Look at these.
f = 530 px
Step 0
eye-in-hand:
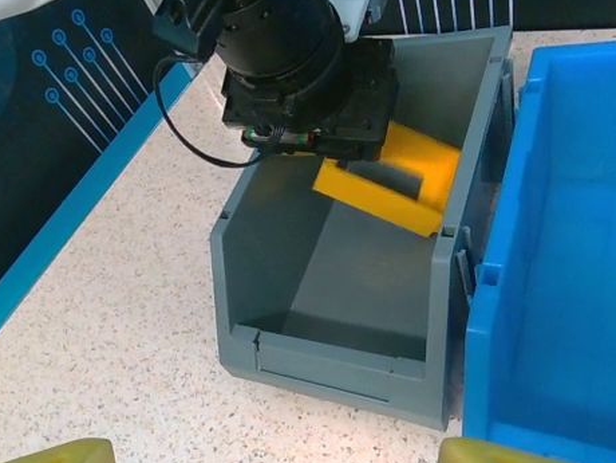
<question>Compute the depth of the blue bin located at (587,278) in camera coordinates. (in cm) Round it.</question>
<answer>Roughly 36 cm from the viewpoint.</answer>
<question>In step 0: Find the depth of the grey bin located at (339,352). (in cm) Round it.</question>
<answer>The depth is 32 cm.</answer>
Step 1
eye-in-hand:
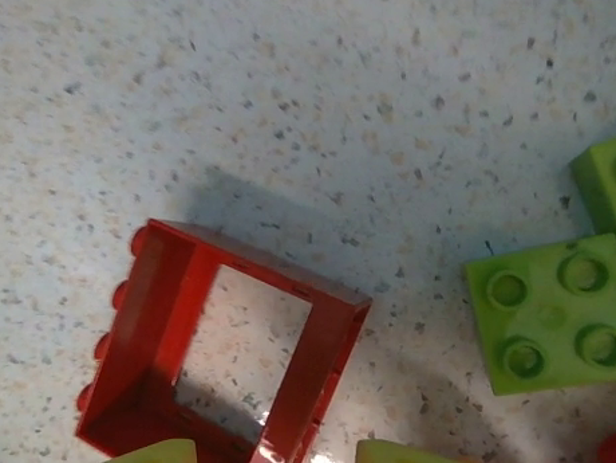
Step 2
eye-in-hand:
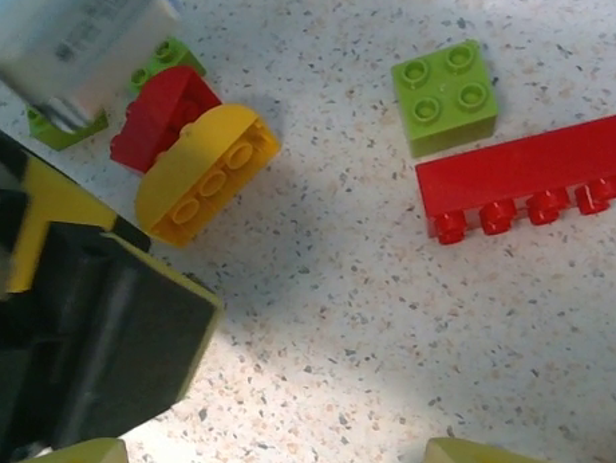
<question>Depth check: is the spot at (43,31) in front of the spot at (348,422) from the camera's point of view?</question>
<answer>yes</answer>
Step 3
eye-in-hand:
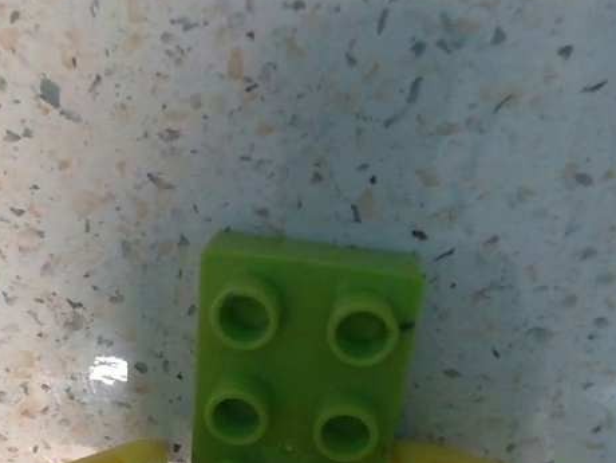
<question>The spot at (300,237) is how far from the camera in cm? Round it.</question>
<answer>8 cm.</answer>
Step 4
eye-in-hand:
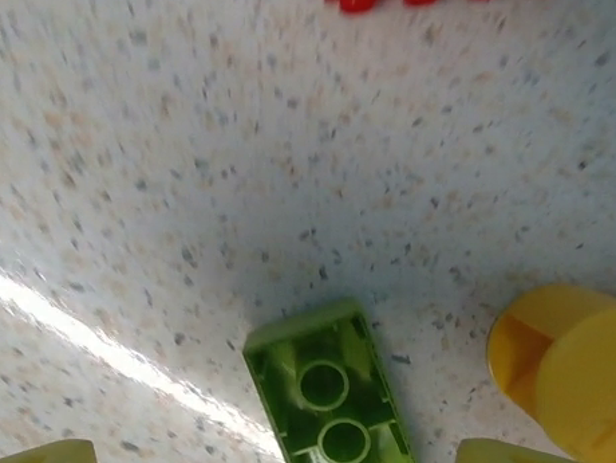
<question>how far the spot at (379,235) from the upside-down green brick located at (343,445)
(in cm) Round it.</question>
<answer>6 cm</answer>
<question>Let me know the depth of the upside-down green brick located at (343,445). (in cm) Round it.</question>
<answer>Roughly 13 cm from the viewpoint.</answer>
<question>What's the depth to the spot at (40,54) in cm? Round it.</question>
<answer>Roughly 14 cm from the viewpoint.</answer>
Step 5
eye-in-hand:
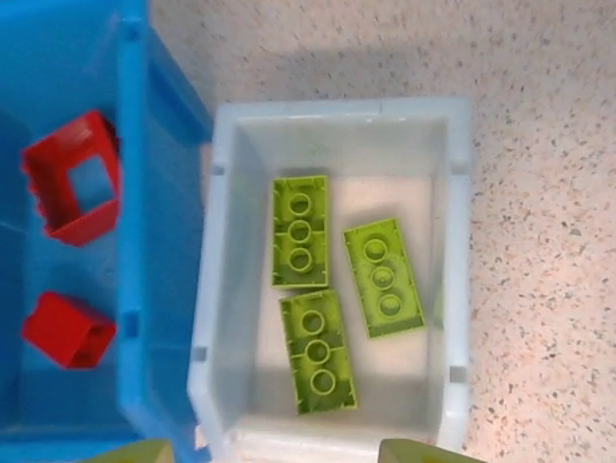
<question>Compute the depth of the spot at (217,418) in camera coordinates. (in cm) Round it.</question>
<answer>It's 24 cm away.</answer>
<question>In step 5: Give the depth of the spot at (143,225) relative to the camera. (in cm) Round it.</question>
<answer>The camera is 22 cm from the spot at (143,225).</answer>
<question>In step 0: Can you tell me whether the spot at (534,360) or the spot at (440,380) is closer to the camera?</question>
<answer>The spot at (440,380), I think.</answer>
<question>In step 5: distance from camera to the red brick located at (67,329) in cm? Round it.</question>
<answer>It's about 29 cm away.</answer>
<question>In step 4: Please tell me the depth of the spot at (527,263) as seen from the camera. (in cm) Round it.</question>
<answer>It's about 15 cm away.</answer>
